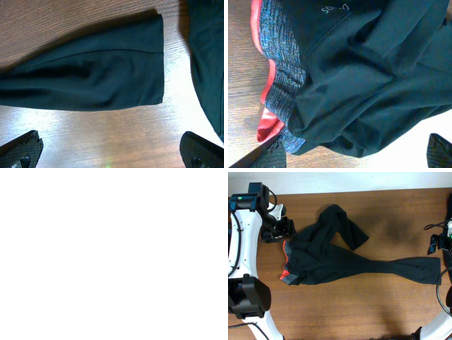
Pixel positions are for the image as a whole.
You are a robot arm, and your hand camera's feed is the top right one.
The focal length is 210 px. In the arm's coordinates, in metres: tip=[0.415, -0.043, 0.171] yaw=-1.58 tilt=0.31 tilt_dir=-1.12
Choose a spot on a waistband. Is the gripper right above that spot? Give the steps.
Waistband: pixel (279, 64)
Where the gripper would land: (323, 69)
Error right in the image ≈ -0.043 m
Error up in the image ≈ -0.005 m, ignoring height (the point only appears above the landing spot because of the viewpoint)
Image right, in the arm's axes = (cos(yaw), sin(yaw)) = (cos(-1.58), sin(-1.58)) = (-0.009, -1.000)
Image up, in the arm's axes = (-sin(yaw), cos(yaw)) = (1.000, -0.009)
Move = error right × image right + error up × image up = -0.043 × (-0.009, -1.000) + (-0.005) × (1.000, -0.009) = (-0.005, 0.043) m
Target = tip + move = (0.415, -0.043) + (-0.005, 0.043) = (0.410, 0.000) m
Length of the move = √((-0.005)² + 0.043²) = 0.043 m
Lined up (within 0.02 m)? 0.043 ≥ 0.02, so no
